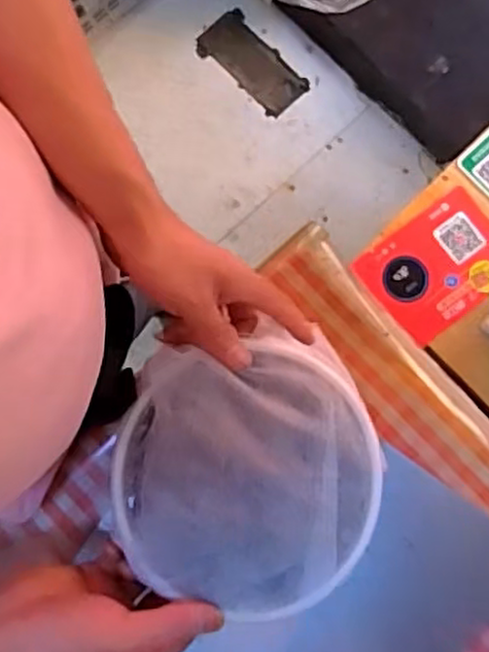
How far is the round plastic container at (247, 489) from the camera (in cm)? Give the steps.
Edge pixels: (261, 324), (259, 620)
Physical span ≈ 19.2 cm
Span in the image = √((261 − 259)² + (620 − 324)²) = 296 px
Focal length ≈ 700 px
Depth = focal length × physical span / span in the image = 700 × 19.2 / 296 = 45.4 cm
